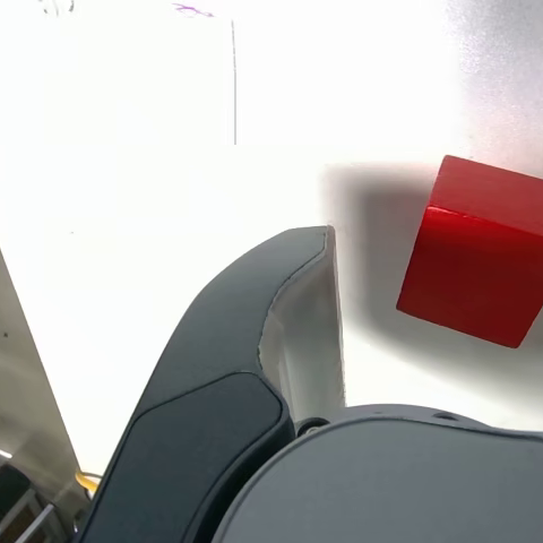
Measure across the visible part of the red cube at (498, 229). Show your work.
Physical size ~ 5.5 cm
Edges: (465, 333), (517, 173)
Apparent size = sqrt((517 - 465)**2 + (333 - 173)**2) = 168 px
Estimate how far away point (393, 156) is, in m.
0.159
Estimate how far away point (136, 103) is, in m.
0.182
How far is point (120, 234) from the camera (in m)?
0.229
